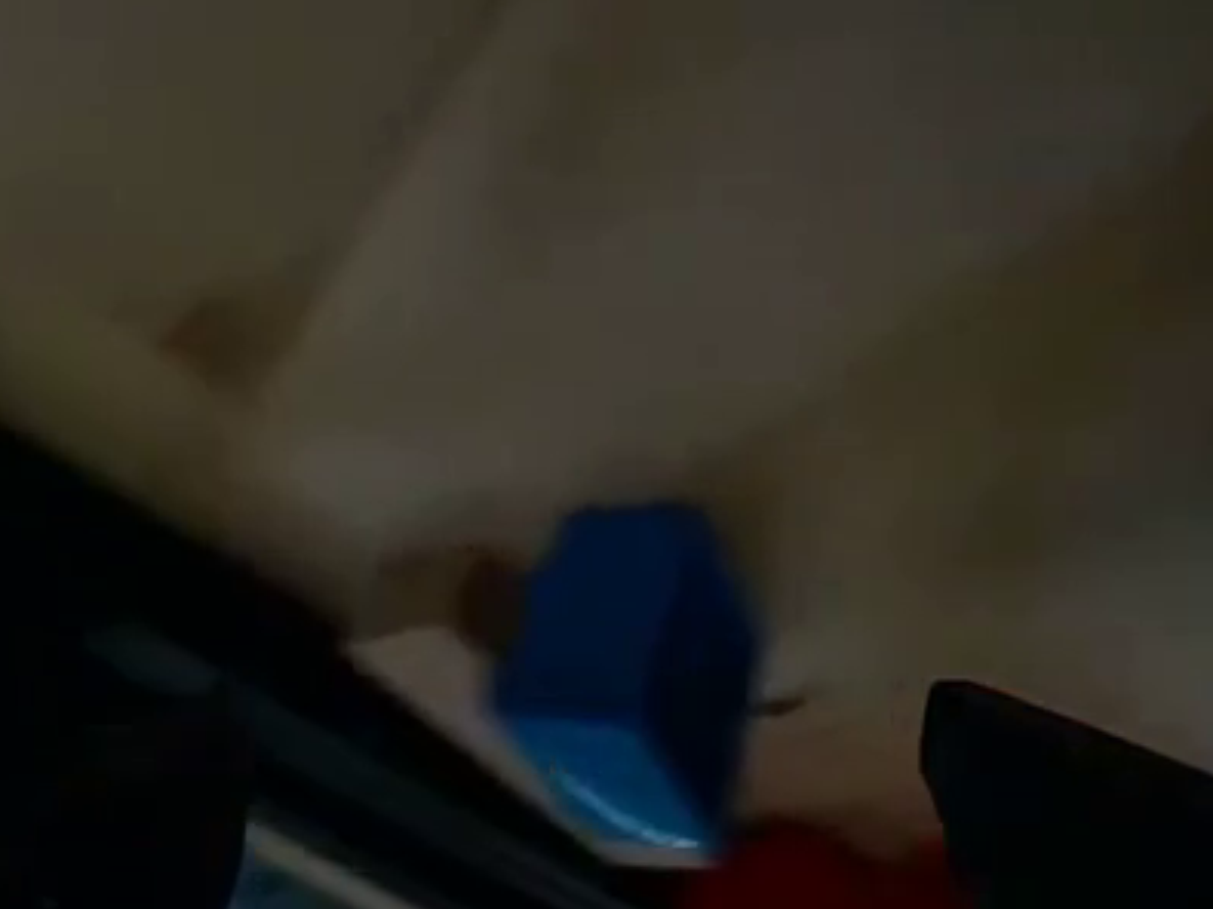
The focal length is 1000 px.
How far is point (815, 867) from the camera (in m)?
0.172
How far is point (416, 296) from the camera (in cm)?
11.3
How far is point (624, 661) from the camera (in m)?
0.115
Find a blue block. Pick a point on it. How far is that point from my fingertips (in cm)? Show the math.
Where the fingertips would meet: at (600, 723), depth ≈ 11.0 cm
Blue block: at (634, 658), depth ≈ 11.5 cm
Forward = object depth - fingertip depth = 11.5 - 11.0 = 0.5 cm
Right of the fingertips ≈ 0.4 cm
Down from the fingertips ≈ -0.7 cm
Straight-line distance = sqrt(forward^2 + right^2 + down^2) = sqrt(0.5^2 + 0.4^2 + (-0.7)^2) = 0.9 cm
